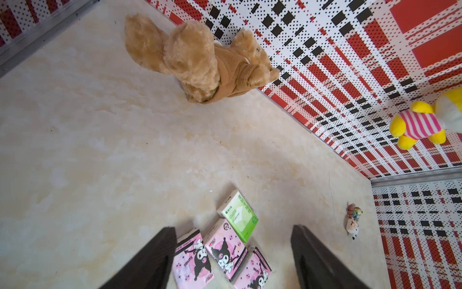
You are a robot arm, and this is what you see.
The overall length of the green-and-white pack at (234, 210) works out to 77 mm.
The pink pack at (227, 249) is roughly 54 mm across.
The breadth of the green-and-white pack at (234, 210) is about 50 mm.
